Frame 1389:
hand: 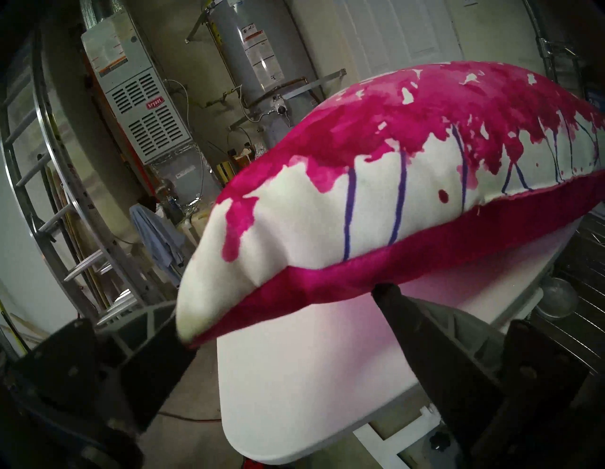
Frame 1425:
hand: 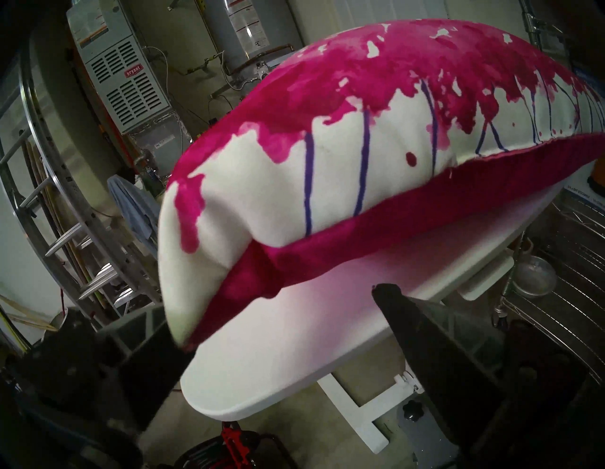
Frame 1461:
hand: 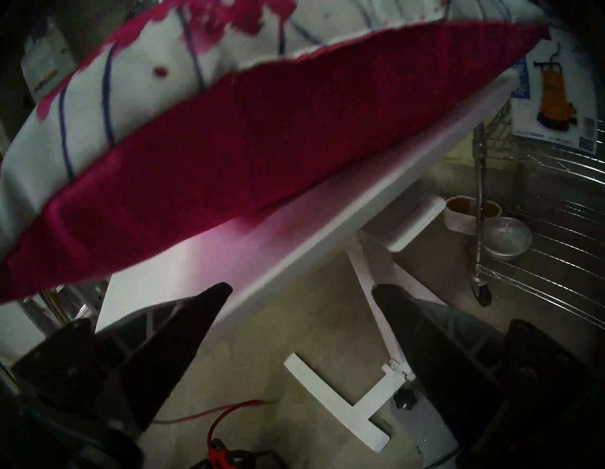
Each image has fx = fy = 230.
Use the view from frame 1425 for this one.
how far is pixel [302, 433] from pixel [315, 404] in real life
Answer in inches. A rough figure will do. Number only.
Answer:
4
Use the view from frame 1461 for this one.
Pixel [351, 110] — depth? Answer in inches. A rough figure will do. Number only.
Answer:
5
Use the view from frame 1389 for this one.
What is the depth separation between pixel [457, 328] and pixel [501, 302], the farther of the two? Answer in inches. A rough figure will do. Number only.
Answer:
4
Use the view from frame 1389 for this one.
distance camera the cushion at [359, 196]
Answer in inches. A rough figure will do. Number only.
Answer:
3
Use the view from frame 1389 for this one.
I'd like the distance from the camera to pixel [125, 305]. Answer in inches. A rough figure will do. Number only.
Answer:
44
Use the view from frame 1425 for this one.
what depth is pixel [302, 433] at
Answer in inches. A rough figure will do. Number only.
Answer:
27
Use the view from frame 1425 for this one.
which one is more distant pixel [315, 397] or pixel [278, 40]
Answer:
pixel [278, 40]
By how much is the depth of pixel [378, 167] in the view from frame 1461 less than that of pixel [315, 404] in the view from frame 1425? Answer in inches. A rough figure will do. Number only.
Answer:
23
